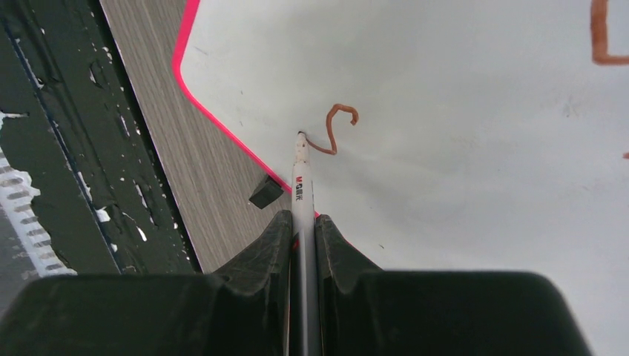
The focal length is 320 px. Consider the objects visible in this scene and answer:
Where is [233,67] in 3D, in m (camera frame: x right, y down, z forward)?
(-0.042, -0.062, 0.175)

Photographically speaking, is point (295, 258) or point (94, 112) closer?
point (295, 258)

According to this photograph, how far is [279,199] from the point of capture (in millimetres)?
267

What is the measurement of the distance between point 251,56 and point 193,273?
0.659ft

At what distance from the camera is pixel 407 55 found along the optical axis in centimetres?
11.9

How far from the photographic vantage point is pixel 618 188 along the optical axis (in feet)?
0.37

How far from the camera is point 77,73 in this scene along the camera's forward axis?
0.766 feet

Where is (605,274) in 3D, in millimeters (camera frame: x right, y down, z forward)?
(133, 41, 143)

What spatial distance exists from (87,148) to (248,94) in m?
0.15

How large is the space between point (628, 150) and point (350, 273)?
0.10 meters

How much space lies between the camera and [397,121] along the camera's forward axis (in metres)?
0.14

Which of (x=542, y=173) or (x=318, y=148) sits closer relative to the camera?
(x=542, y=173)

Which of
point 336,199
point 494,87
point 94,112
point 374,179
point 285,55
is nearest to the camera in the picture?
point 494,87

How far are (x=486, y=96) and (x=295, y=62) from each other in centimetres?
8.3

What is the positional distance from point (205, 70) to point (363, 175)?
0.11m

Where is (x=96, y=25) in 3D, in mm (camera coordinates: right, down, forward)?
(-153, -112, 227)

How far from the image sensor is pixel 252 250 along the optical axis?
3.88 inches

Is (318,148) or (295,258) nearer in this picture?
(295,258)

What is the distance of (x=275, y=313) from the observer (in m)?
0.08

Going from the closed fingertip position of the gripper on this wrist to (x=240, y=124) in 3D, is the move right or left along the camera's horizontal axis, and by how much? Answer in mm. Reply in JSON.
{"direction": "left", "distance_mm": 43}

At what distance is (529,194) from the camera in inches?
5.27

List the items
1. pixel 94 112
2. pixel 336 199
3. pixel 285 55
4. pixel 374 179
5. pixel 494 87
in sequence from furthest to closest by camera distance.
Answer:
pixel 94 112 > pixel 336 199 > pixel 374 179 > pixel 285 55 > pixel 494 87

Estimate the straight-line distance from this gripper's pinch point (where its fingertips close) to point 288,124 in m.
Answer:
0.06

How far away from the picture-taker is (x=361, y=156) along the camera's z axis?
0.566ft

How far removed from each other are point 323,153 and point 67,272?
0.25 m

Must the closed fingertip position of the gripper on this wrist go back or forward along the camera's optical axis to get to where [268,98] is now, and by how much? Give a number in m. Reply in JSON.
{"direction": "forward", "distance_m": 0.030}

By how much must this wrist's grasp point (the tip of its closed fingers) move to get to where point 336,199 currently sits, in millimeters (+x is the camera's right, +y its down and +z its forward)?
(20, -6, 68)
